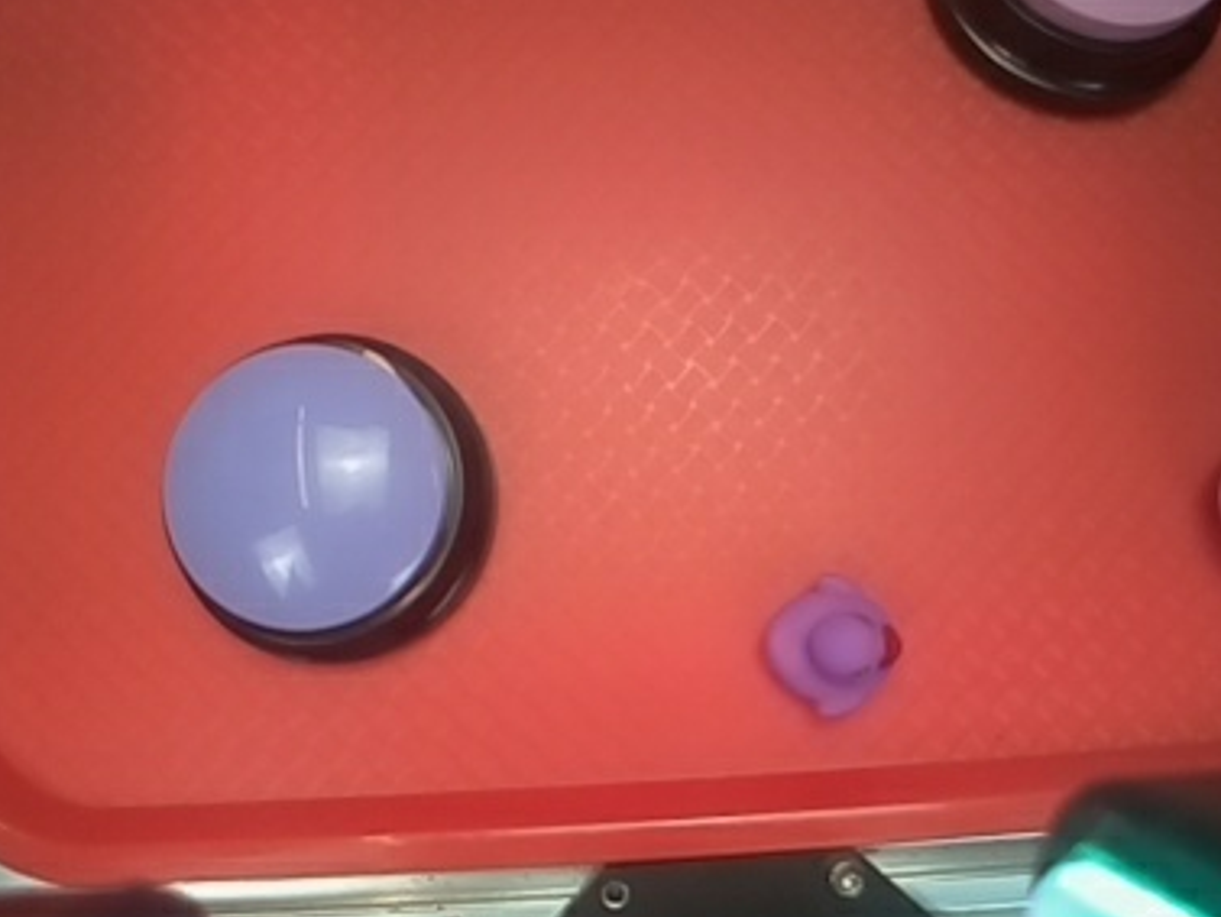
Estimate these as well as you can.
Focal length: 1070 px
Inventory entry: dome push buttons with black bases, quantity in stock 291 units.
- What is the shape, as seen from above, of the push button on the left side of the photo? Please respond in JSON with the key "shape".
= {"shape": "circle"}
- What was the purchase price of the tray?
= The photo cannot show its price
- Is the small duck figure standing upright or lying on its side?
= Standing upright
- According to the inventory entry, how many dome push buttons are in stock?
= The inventory entry lists 291 units in stock.
- In the actual world, the small purple duck located at <830, 643> is how far from the lavender-blue button located at <312, 484>? I need it in inches. Leave out the unit.
= 5.1
